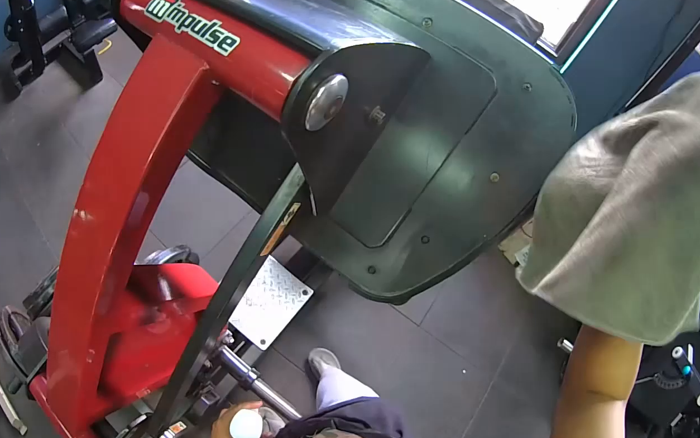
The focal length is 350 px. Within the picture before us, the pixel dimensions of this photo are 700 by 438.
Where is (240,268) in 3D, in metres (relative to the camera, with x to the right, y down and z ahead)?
(-0.149, 0.066, 0.448)

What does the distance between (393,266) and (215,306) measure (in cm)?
29.1

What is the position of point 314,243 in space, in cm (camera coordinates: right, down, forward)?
(-6.4, 4.4, 60.8)

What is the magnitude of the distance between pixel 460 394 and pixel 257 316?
106.1 centimetres

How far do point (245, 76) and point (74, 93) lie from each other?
2555 millimetres

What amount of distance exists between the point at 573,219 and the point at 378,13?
1.327ft

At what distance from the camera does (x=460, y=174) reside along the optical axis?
1.632 ft

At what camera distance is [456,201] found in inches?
20.00

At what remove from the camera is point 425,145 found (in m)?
0.507

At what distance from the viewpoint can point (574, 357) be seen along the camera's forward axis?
1.010ft

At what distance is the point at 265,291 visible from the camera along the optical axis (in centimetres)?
125.2

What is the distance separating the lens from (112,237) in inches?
12.09

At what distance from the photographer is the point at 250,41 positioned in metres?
0.258

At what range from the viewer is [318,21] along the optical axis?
0.277 meters

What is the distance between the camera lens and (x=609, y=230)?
0.729 ft

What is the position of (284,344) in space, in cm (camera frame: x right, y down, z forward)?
(-28.6, 54.3, 141.2)
